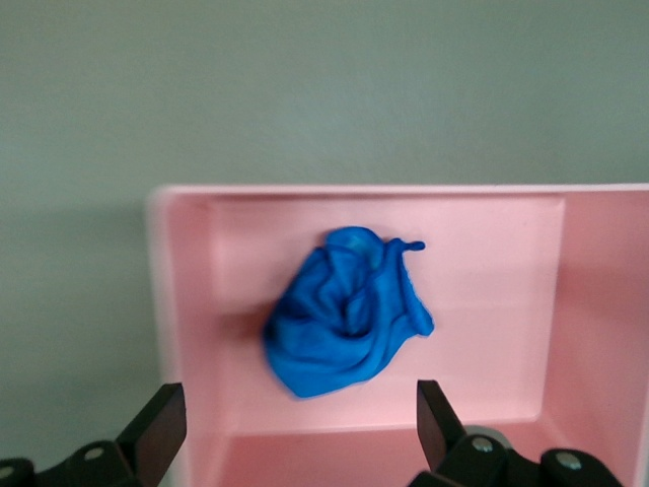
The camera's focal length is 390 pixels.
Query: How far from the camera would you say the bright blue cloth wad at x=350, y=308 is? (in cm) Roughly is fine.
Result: Around 30 cm.
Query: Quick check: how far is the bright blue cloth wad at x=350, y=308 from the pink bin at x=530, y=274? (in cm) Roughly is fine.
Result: Around 17 cm, point to point.
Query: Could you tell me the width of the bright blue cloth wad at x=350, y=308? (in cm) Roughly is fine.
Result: Best guess: 13 cm.
